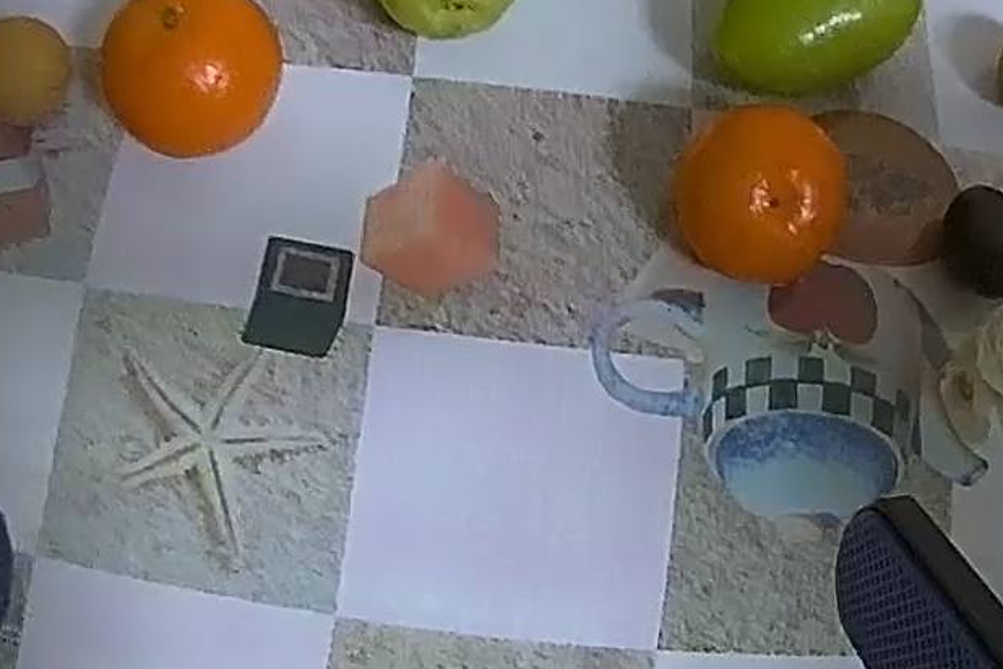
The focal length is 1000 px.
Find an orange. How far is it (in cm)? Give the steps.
Location: (190, 65)
Edge pixels: (124, 0), (256, 132)
Size in the image = sqrt((256 - 124)^2 + (132 - 0)^2) = 187 px
True size: about 4.1 cm
Depth = focal length * true size / size in the image = 1000 * 4.1 / 187 = 21.9 cm
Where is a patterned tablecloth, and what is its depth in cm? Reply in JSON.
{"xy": [494, 492], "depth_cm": 20.0}
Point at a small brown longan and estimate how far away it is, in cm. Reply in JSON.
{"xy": [20, 70], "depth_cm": 21.9}
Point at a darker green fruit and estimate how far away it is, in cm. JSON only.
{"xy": [815, 8], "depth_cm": 20.6}
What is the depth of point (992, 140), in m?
0.226
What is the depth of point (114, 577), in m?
0.195
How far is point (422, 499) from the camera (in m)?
0.200
